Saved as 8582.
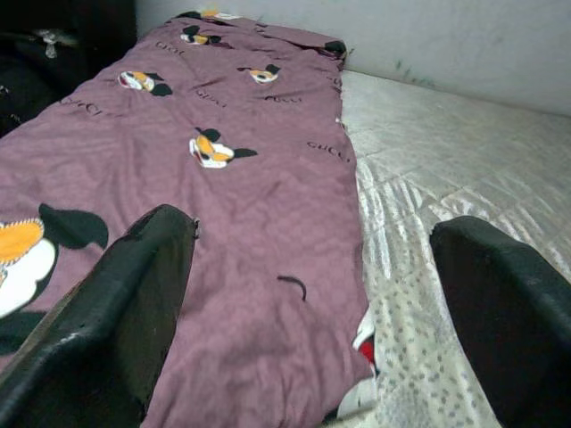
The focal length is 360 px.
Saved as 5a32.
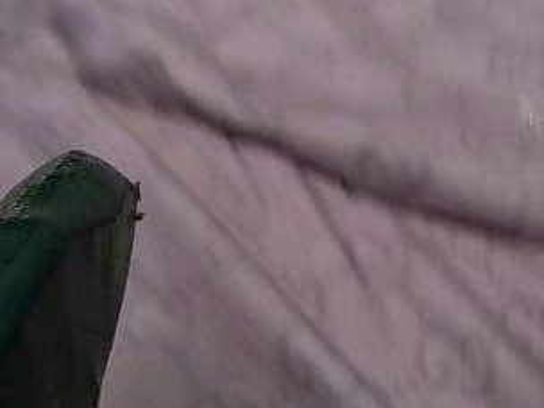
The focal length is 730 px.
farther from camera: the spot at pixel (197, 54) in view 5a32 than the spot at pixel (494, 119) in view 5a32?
yes
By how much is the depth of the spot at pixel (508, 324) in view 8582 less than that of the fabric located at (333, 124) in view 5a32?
0.108 m
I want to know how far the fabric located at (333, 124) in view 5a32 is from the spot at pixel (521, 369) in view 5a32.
0.071 m
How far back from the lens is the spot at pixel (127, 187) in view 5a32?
0.104 m
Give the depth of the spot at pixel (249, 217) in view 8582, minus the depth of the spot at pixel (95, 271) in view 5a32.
0.477 m
